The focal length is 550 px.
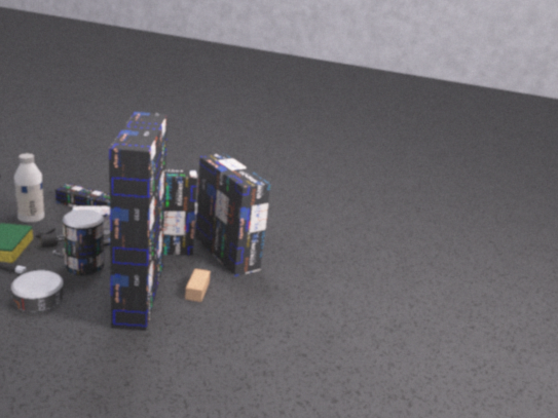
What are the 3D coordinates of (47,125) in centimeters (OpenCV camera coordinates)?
(-78.8, -28.4, 181.8)

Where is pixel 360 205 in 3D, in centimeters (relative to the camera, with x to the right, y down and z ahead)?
(21.5, -0.9, 149.1)

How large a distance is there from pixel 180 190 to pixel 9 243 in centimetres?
34.9

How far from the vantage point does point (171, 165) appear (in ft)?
5.264

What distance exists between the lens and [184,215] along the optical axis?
1105 mm

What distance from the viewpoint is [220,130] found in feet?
6.476

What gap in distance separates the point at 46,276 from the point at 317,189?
822mm

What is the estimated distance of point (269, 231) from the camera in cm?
129.1

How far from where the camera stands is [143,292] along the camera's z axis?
2.863 feet

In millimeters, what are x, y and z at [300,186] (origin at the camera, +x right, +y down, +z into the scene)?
(59, -65, 1571)

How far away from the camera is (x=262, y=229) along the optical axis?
1.084 metres

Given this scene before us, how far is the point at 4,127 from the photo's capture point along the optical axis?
175.1 cm

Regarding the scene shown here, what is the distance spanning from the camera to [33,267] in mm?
1033

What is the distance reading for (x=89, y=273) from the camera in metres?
1.026
